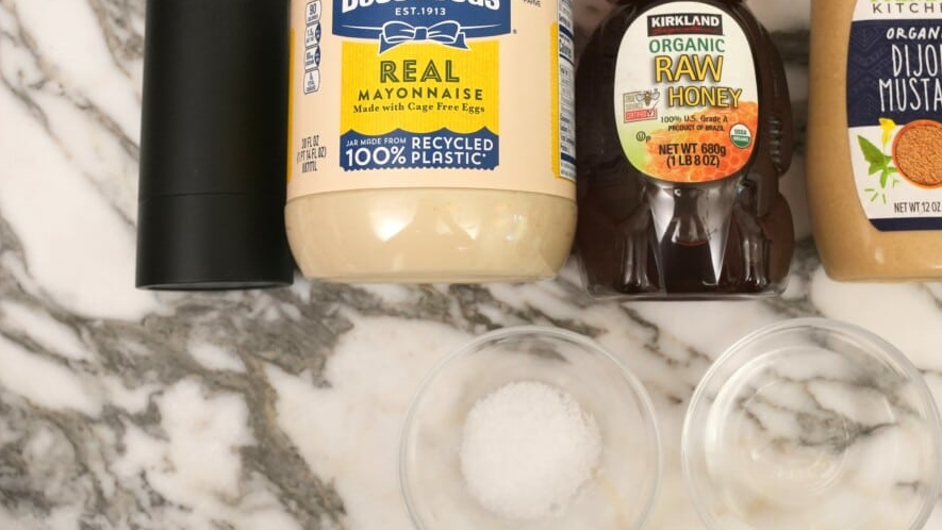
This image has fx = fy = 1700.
**How wide does the hand have to open to take the white salt pile at pixel column 528, row 450 in centimetres? Digits only.**
5.2

**Depth to the honey bear bottle at pixel column 680, row 73, please. Answer in centimetres. Digits only.**
61.4

**Tell me the distance from the camera to the black pepper grinder at pixel column 215, row 48. Answer in centimetres. Digits only.**
63.6

